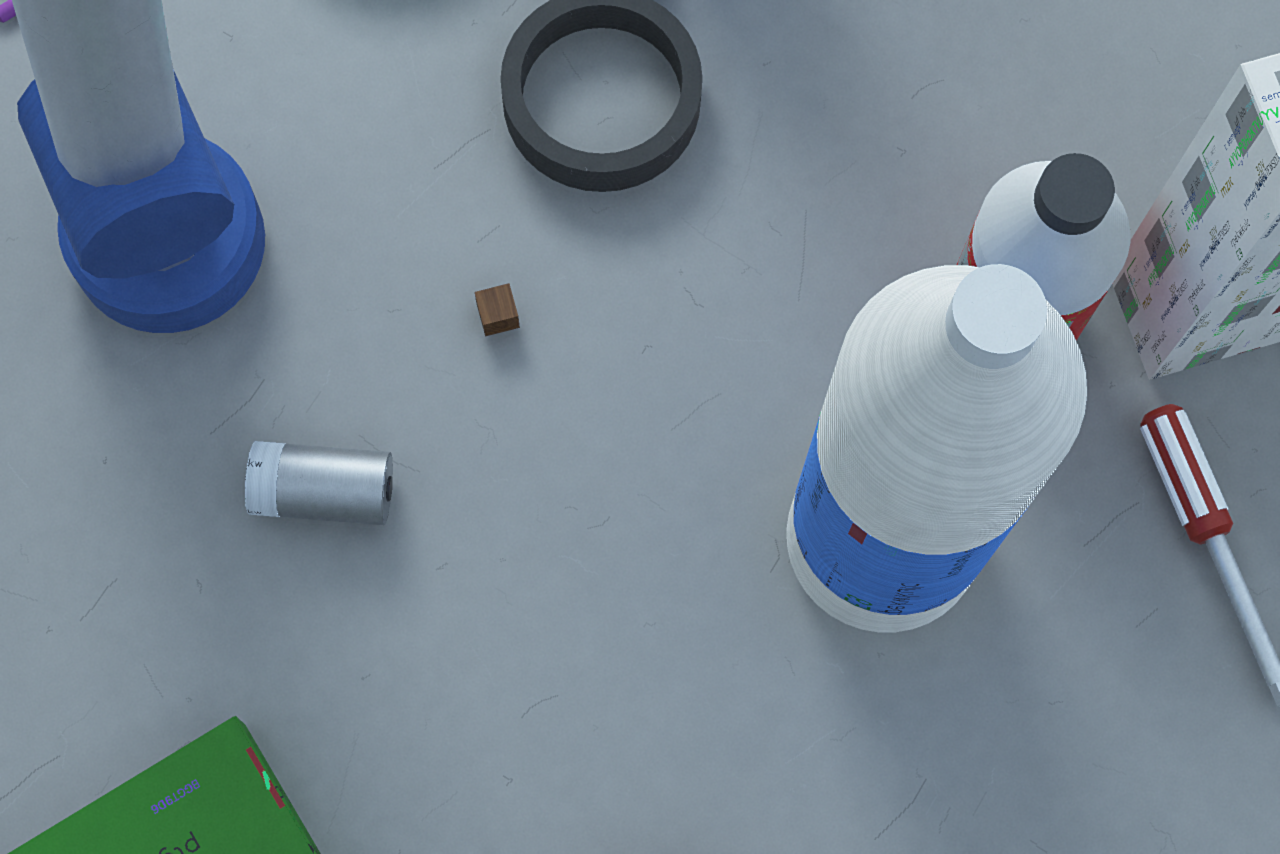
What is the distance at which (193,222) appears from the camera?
930mm

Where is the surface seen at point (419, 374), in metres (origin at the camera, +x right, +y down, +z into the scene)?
(-0.102, -0.024, 1.014)

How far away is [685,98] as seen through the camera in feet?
3.374

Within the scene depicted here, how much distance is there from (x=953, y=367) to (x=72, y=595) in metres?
0.454

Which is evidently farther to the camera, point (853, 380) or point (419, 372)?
point (419, 372)

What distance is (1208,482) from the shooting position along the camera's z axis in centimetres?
98.3

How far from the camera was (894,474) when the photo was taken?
0.759 meters

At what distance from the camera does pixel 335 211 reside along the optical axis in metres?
1.036

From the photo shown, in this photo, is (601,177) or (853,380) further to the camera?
(601,177)

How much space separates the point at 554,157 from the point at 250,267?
14.9 cm

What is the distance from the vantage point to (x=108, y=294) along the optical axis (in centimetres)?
98.7

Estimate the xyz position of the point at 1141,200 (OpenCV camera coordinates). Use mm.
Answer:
(238, -107, 1043)

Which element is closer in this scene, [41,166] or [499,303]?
[41,166]

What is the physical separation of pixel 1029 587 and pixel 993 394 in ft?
0.940

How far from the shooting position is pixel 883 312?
2.499 feet

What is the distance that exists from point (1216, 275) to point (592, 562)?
0.299 meters

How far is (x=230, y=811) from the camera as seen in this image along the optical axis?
0.930 metres
